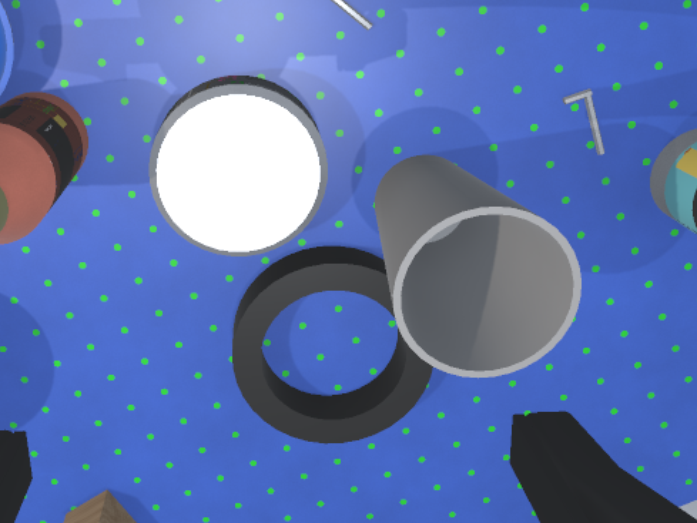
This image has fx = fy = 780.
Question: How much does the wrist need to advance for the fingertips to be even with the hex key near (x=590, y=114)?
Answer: about 257 millimeters

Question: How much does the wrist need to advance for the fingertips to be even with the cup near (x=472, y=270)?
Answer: about 218 millimeters

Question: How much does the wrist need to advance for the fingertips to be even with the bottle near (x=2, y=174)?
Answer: about 159 millimeters

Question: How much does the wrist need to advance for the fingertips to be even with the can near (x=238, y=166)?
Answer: about 225 millimeters

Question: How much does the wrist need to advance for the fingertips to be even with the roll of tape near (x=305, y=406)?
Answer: about 247 millimeters

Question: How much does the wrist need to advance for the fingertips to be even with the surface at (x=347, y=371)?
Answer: about 262 millimeters

